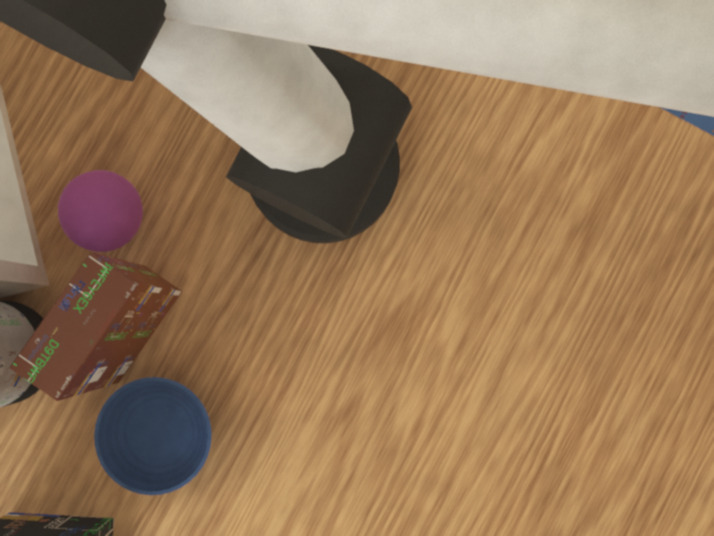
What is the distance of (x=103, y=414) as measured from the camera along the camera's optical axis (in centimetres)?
70.9

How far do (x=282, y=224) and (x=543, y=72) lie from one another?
13.39 inches

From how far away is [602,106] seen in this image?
2.494 ft

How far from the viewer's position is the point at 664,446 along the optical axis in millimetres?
745

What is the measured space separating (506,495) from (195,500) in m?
0.263

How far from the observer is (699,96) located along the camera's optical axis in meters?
0.430

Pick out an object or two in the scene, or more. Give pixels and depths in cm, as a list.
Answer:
- bowl [153,436]: 73.4 cm
- box [95,327]: 58.1 cm
- ball [100,211]: 68.2 cm

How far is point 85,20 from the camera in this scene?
34.1cm

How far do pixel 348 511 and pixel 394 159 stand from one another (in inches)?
11.72

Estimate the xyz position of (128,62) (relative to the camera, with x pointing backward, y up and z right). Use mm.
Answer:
(-368, 87, -96)

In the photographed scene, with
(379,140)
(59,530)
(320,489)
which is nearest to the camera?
(379,140)

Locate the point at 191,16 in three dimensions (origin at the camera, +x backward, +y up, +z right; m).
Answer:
(-0.382, 0.110, -0.073)

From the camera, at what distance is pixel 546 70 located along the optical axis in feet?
1.354

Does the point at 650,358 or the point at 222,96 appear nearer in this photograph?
the point at 222,96

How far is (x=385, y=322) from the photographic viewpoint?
0.747 metres

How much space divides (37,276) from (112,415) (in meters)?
0.130

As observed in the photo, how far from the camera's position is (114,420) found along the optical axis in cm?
72.4
